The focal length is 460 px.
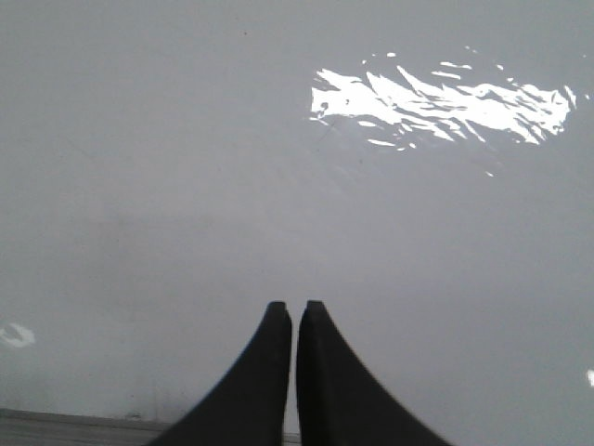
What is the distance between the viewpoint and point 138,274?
0.193 metres

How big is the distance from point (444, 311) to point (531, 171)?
0.252ft

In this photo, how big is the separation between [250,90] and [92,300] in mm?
114

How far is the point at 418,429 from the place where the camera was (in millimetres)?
66

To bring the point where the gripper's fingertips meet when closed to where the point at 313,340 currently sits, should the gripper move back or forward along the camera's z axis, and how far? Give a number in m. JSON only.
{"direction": "back", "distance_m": 0.024}

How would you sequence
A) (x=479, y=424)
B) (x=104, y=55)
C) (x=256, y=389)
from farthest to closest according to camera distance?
1. (x=104, y=55)
2. (x=479, y=424)
3. (x=256, y=389)

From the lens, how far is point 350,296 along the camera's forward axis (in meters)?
0.196

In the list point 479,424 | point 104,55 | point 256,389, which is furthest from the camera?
point 104,55

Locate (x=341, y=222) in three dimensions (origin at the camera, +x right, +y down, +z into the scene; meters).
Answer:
(0.019, 0.008, 0.202)

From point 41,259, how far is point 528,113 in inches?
8.91

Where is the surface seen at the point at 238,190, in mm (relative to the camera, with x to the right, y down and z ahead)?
(-26, -7, 203)

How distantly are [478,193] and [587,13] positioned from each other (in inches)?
4.40

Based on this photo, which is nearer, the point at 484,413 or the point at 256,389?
the point at 256,389

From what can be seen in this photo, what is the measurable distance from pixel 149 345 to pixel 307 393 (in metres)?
0.114

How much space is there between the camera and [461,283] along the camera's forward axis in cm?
20.0

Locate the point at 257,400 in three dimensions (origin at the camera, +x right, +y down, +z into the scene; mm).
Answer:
(-6, 30, 71)

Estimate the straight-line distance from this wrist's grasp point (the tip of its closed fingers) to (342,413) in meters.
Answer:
0.048

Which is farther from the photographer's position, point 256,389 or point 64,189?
point 64,189

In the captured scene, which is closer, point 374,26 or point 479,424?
point 479,424

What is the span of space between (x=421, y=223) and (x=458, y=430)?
8.6 cm

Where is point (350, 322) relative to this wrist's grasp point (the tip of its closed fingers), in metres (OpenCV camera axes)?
(0.023, 0.017, 0.078)

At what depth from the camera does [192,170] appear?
0.669 ft

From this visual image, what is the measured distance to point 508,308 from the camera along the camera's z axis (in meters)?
0.199

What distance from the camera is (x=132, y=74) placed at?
0.211 m

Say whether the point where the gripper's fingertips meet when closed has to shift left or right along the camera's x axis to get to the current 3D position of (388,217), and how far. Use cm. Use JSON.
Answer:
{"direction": "right", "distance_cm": 4.1}

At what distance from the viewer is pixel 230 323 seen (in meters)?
0.191

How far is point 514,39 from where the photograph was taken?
0.736ft
